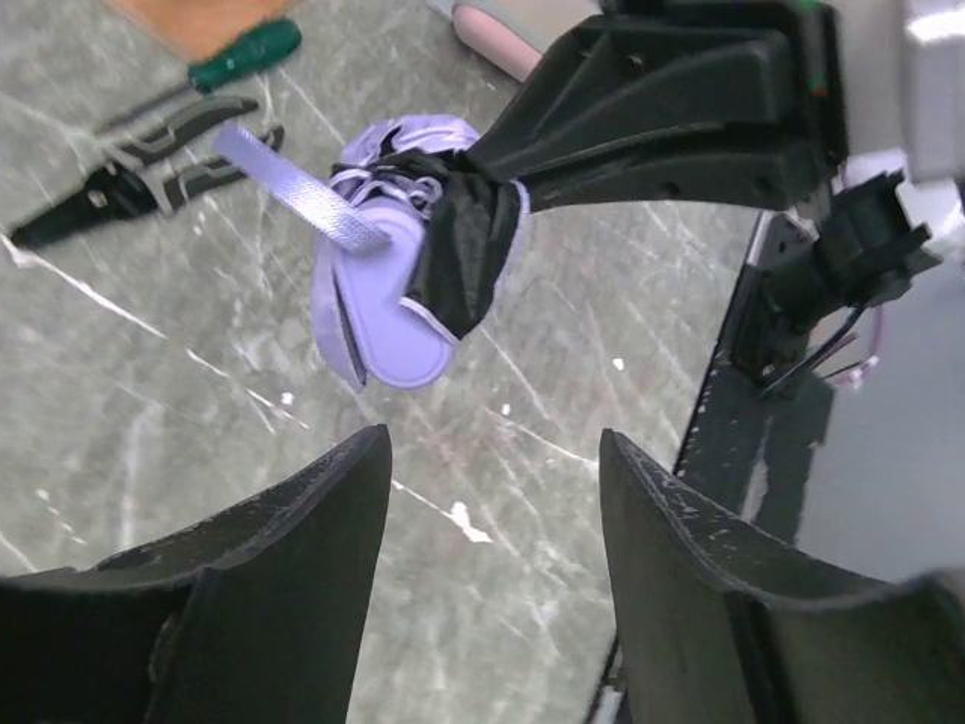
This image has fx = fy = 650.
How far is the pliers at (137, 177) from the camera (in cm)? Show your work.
Actual size ≈ 4.3 cm
Edge pixels: (121, 146), (154, 210)
Size in pixels = √((154 − 121)² + (210 − 146)²) = 72 px
Distance = focal length × actual size ÷ size in pixels = 650 × 4.3 ÷ 72 = 38.8 cm
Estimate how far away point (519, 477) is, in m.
0.435
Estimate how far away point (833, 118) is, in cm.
19.2
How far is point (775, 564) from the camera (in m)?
0.074
